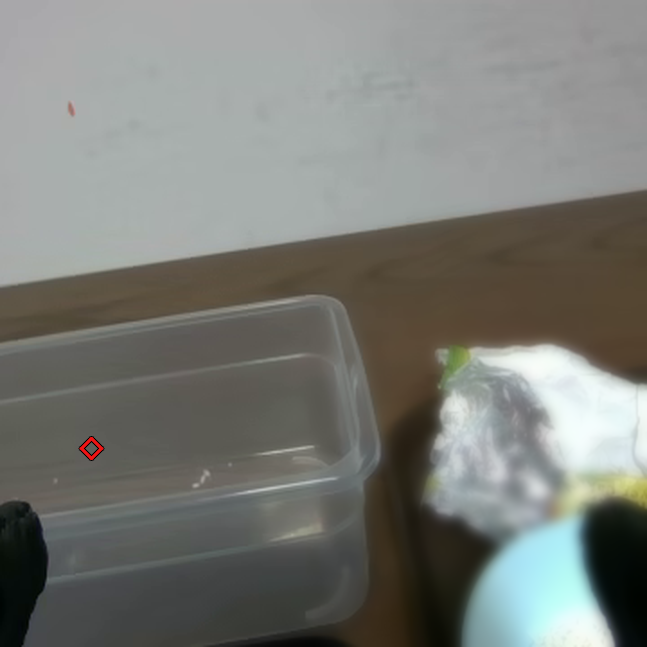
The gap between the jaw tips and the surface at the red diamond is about 28.4 cm.
